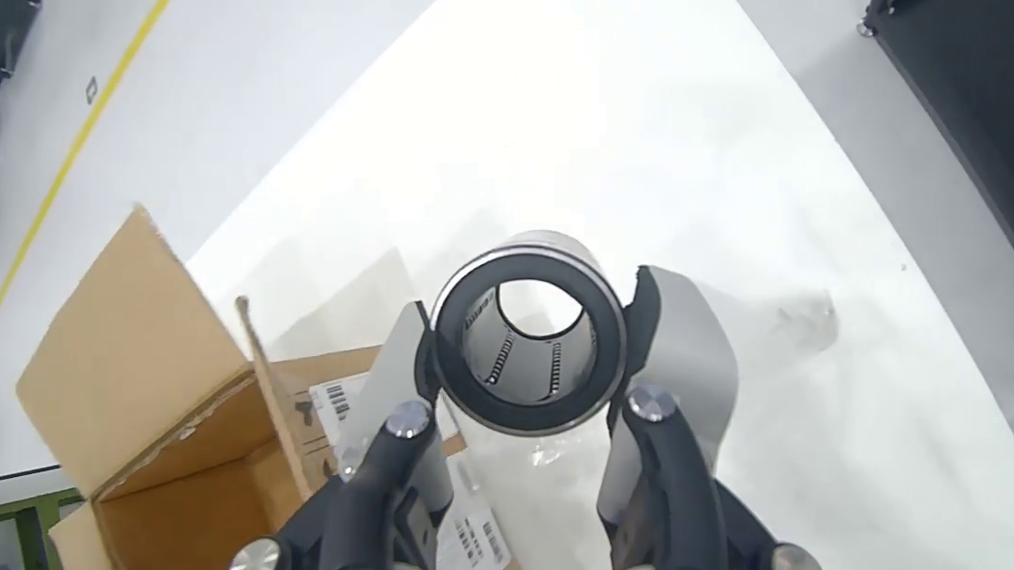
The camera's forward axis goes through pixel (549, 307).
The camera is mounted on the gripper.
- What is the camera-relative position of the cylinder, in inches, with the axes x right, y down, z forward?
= (-0.2, 0.7, 4.9)
